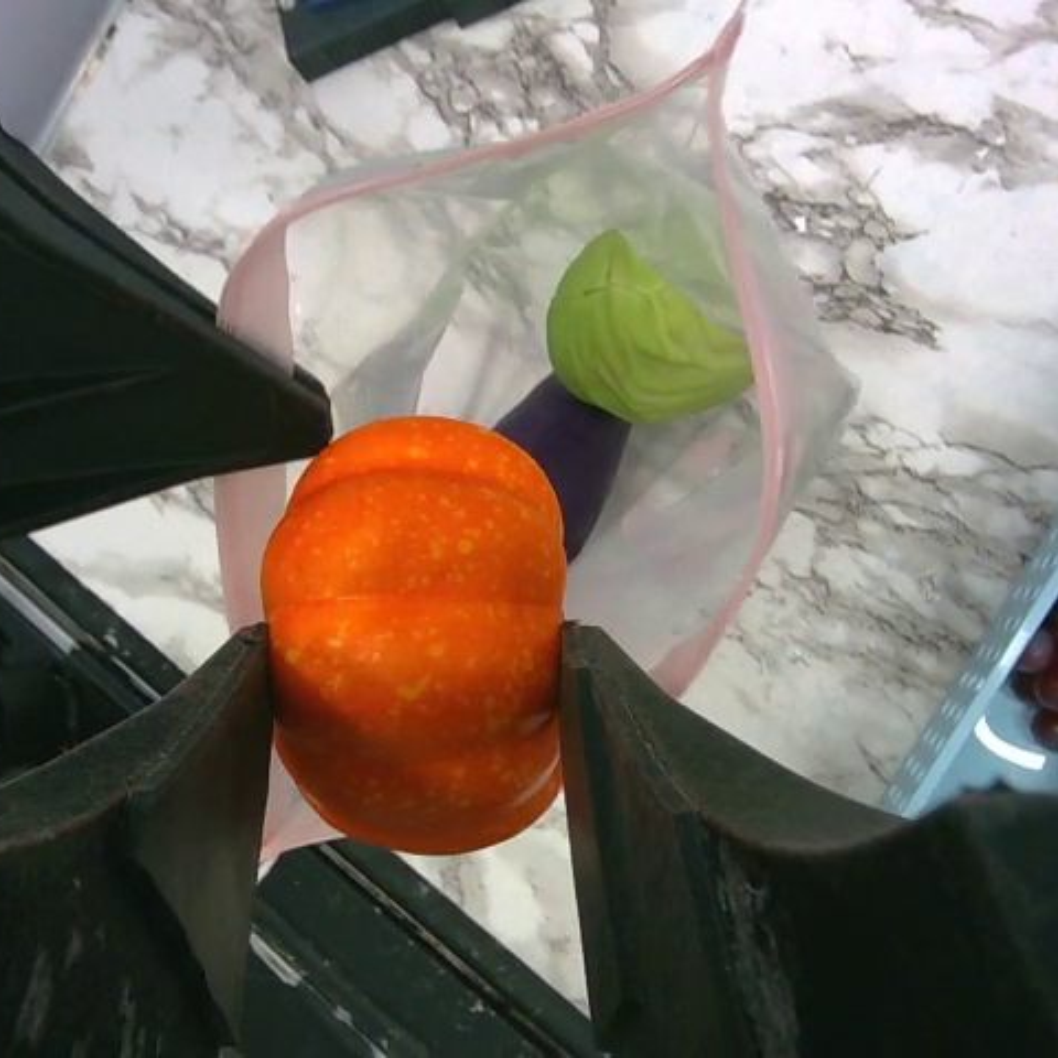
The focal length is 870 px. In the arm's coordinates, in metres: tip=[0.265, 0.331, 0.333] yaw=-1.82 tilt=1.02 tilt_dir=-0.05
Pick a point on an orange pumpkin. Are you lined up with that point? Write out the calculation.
Orange pumpkin: pixel (413, 571)
Going straight down, the gripper lands at: (433, 648)
Error right in the image ≈ 0.003 m
Error up in the image ≈ 0.012 m
Image right, in the arm's axes = (cos(yaw), sin(yaw)) = (cos(-1.82), sin(-1.82)) = (-0.247, -0.969)
Image up, in the arm's axes = (-sin(yaw), cos(yaw)) = (0.969, -0.247)
Move = error right · image right + error up · image up = 0.003 · (-0.247, -0.969) + 0.012 · (0.969, -0.247) = (0.011, -0.006) m
Target = tip + move = (0.265, 0.331) + (0.011, -0.006) = (0.276, 0.325) m
Length of the move = √(0.011² + (-0.006)²) = 0.013 m
Lined up (within 0.02 m)? 0.013 < 0.02, so yes
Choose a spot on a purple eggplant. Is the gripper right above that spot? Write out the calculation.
Purple eggplant: pixel (571, 435)
Going straight down, the gripper lands at: (433, 648)
Error right in the image ≈ -0.019 m, ignoring height (the point only appears right of the landing spot because of the viewpoint)
Error up in the image ≈ 0.092 m
Image right, in the arm's axes = (cos(yaw), sin(yaw)) = (cos(-1.82), sin(-1.82)) = (-0.247, -0.969)
Image up, in the arm's axes = (-sin(yaw), cos(yaw)) = (0.969, -0.247)
Move = error right · image right + error up · image up = -0.019 · (-0.247, -0.969) + 0.092 · (0.969, -0.247) = (0.094, -0.004) m
Target = tip + move = (0.265, 0.331) + (0.094, -0.004) = (0.359, 0.327) m
Length of the move = √(0.094² + (-0.004)²) = 0.094 m
Lined up (within 0.02 m)? 0.094 ≥ 0.02, so no
